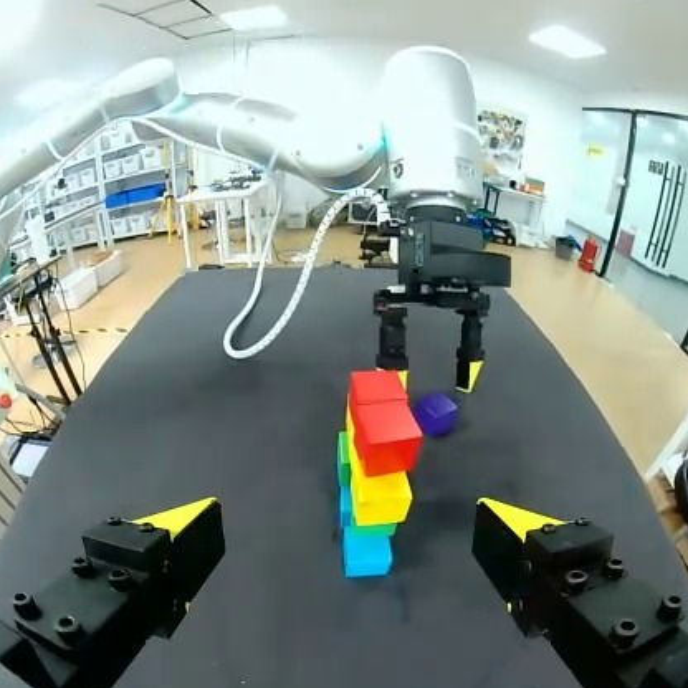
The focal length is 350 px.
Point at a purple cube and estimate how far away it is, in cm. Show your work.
Position in the image: (437, 410)
Edge pixels: (427, 394), (447, 434)
Size in the image = √((447 − 427)² + (434 − 394)²) = 45 px
Physical size ≈ 4.5 cm
Distance from the camera = focal length × physical size ÷ size in the image = 350 × 4.5 ÷ 45 = 35.0 cm
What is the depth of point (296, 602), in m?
0.206
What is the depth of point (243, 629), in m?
0.184
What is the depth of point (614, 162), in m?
2.870
